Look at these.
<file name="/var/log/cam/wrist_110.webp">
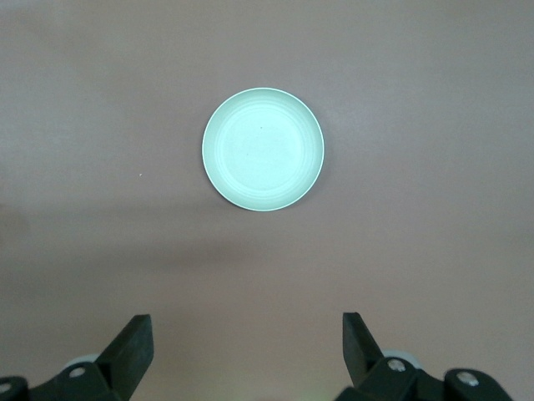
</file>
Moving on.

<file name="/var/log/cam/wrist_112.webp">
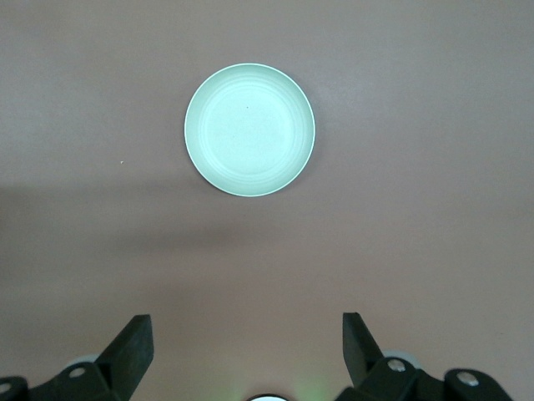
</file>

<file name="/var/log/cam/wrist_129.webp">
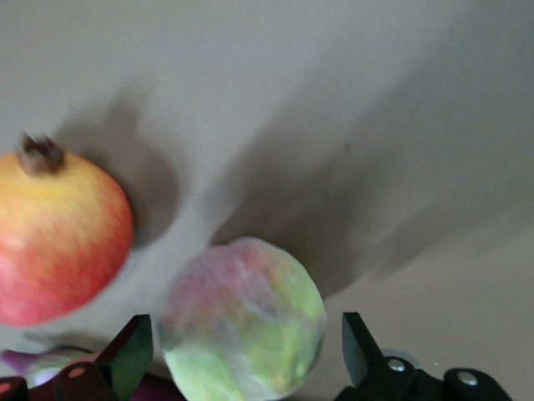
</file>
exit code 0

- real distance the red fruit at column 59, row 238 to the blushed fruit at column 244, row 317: 7.7 centimeters
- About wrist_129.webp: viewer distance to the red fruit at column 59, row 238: 12.2 centimeters
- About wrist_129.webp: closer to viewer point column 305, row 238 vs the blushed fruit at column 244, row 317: the blushed fruit at column 244, row 317
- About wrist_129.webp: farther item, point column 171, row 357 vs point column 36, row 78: point column 36, row 78
